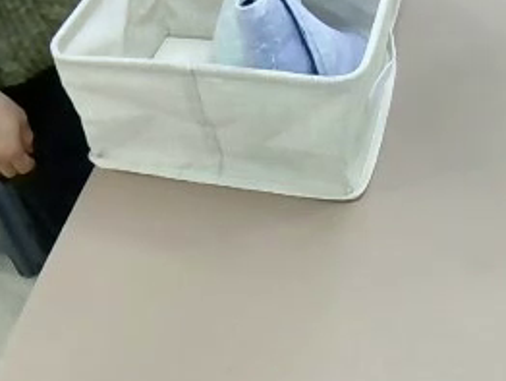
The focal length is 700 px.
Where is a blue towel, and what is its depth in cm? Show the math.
Pixel: (282, 33)
Endpoints: (295, 73), (303, 5)
Span in the image = √((303 − 295)² + (73 − 5)²) = 68 px
Physical span ≈ 5.5 cm
Distance = focal length × physical span / span in the image = 700 × 5.5 / 68 = 56.6 cm
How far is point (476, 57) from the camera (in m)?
0.72
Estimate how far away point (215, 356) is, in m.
0.55
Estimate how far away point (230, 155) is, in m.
0.61
